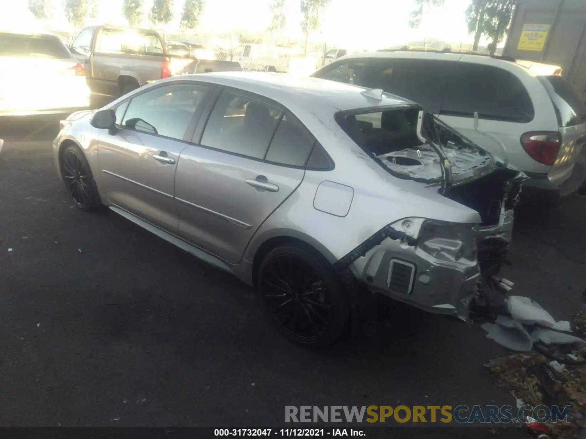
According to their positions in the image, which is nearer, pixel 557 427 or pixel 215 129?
pixel 557 427

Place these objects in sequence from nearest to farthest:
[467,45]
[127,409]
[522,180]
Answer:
[127,409] < [522,180] < [467,45]

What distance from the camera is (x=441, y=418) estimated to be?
2.54 m

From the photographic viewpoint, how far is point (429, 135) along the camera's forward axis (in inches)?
137

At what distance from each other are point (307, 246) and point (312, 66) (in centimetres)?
2179

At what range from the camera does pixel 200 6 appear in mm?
42250

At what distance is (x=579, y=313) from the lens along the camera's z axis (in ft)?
11.8

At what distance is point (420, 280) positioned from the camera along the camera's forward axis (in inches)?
93.8

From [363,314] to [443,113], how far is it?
327cm

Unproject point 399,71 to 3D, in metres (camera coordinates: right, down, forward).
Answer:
(1.34, -1.88, 5.55)

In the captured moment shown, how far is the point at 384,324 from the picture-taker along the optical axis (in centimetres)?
321

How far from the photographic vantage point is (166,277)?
12.2ft

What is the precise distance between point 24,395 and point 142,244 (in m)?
1.96

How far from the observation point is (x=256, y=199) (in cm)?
292

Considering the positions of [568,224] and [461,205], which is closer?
[461,205]

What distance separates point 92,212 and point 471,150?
3855 mm

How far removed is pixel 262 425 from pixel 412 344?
1290 mm

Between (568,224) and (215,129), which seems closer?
(215,129)

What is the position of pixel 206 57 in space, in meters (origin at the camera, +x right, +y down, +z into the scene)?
(-3.78, -7.12, 19.20)

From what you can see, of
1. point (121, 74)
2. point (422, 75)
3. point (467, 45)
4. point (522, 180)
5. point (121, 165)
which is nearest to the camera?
point (522, 180)

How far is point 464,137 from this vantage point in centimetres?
363

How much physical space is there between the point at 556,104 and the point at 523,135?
0.45 meters

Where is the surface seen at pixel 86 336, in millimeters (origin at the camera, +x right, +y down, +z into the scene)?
(-1378, 781, 2922)
